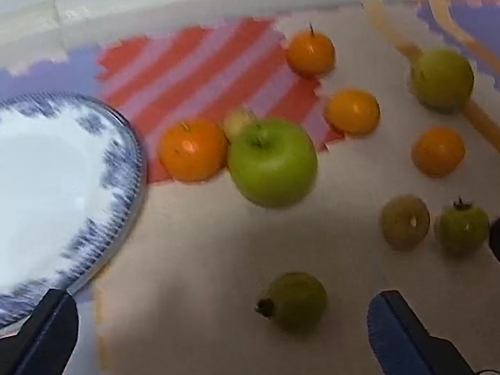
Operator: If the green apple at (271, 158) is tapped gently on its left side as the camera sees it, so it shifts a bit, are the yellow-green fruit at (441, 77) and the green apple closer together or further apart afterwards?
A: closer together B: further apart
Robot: A
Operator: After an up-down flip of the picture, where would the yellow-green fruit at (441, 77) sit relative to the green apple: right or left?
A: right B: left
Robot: A
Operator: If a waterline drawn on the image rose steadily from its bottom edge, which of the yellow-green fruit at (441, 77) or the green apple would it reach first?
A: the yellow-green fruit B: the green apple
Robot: B
